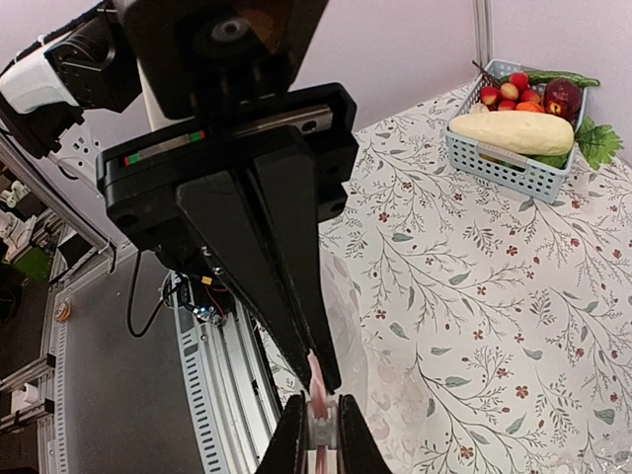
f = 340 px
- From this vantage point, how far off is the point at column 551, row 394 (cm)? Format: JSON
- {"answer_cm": 30.1}
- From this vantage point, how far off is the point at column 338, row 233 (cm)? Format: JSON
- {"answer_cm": 54.1}
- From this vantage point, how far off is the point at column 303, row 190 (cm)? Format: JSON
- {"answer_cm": 10.4}
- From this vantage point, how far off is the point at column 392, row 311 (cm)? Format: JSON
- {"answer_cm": 43.6}
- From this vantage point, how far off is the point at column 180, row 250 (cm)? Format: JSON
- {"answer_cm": 46.8}
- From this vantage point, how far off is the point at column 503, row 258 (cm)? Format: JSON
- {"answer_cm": 42.5}
